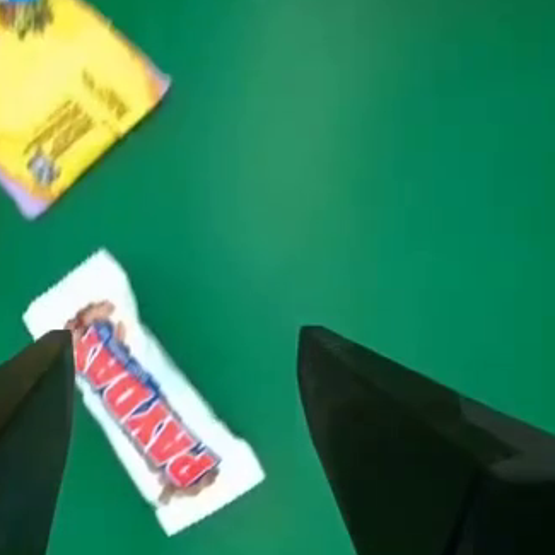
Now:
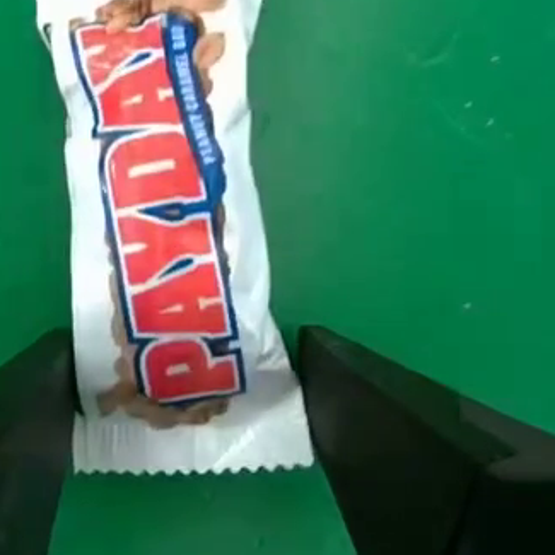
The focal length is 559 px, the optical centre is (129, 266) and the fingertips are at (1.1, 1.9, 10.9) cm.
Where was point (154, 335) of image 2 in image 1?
[166, 461]
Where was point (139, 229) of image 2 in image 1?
[134, 422]
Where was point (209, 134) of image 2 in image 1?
[139, 368]
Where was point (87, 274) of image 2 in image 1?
[120, 456]
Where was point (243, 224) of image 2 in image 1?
[177, 394]
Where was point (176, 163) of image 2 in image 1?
[133, 387]
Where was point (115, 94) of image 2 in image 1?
[93, 370]
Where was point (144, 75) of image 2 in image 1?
[101, 357]
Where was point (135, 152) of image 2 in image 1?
[115, 391]
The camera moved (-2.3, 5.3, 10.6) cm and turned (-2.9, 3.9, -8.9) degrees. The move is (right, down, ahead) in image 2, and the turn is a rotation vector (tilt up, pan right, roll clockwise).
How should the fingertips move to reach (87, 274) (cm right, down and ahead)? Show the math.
In image 1: (120, 456)
Lens distortion: small
Corrected for the turn = (120, 456) rotated by (2.9, -3.9, 8.9) degrees = (56, 419)
Shift in y = 419 − 274 = 145 px
Pixels from centre = 419 − 266 = 153 px
Depth = (focal length × move down − pixels from centre × move ahead) / shift = (559 × 5.3 − 153 × 10.6) / 145 = (2962.7 − 1621.8) / 145 = 1340.9 / 145 = 9.2 cm
Right of the camera = (x − centre x) × depth / focal length = (87 − 129) × 9.2 / 559 = -0.7 cm
Down from the camera = (y − centre y) × depth / focal length = (274 − 266) × 9.2 / 559 = 0.1 cm
From the fingertips = (right, down, depth) − fingertips = (-0.7, 0.1, 9.2) − (1.1, 1.9, 10.9) = (-1.8, -1.8, -1.7) cm
Between the fingers? no
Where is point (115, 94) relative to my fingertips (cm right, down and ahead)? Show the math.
In image 1: (93, 370)
Lens distortion: small
Corrected for the turn = (93, 370) rotated by (2.9, -3.9, 8.9) degrees = (42, 332)
Shift in y = 332 − 94 = 238 px
Pixels from centre = 332 − 266 = 66 px
Depth = (focal length × move down − pixels from centre × move ahead) / shift = (559 × 5.3 − 66 × 10.6) / 238 = (2962.7 − 699.6) / 238 = 2263.1 / 238 = 9.5 cm
Right of the camera = (x − centre x) × depth / focal length = (115 − 129) × 9.5 / 559 = -0.2 cm
Down from the camera = (y − centre y) × depth / focal length = (94 − 266) × 9.5 / 559 = -2.9 cm
From the fingertips = (right, down, depth) − fingertips = (-0.2, -2.9, 9.5) − (1.1, 1.9, 10.9) = (-1.3, -4.8, -1.4) cm
Between the fingers? no
